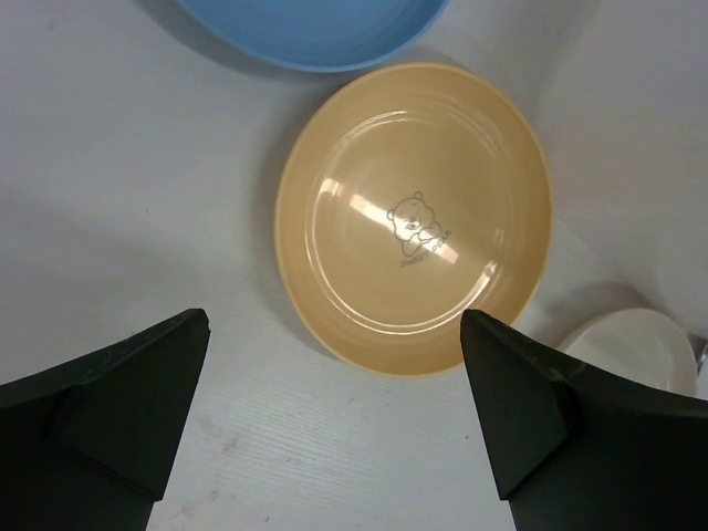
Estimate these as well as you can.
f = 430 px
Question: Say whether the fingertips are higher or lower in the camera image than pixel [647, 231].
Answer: In the camera image, the fingertips appear lower than pixel [647, 231].

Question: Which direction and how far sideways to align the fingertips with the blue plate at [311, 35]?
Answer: About 0.8 in to the left.

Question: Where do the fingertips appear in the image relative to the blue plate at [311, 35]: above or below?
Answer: In the image, the fingertips are below the blue plate at [311, 35].

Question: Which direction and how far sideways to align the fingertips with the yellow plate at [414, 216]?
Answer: About 1.8 in to the right.

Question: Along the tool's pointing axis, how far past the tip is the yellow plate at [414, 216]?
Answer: 5.2 in.

